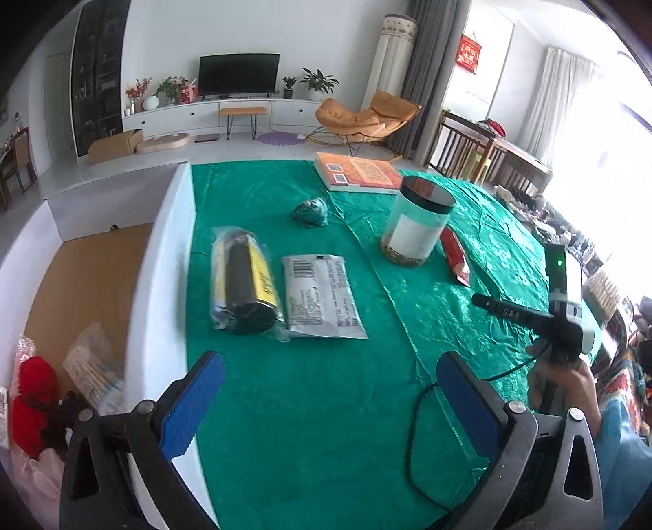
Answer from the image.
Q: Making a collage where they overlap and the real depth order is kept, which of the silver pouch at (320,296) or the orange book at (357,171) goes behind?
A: the orange book
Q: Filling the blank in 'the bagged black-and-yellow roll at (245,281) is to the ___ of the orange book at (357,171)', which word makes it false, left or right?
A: right
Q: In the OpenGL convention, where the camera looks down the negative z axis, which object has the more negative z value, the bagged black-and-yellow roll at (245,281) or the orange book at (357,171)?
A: the orange book
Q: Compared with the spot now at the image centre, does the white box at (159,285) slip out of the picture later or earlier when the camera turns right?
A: earlier
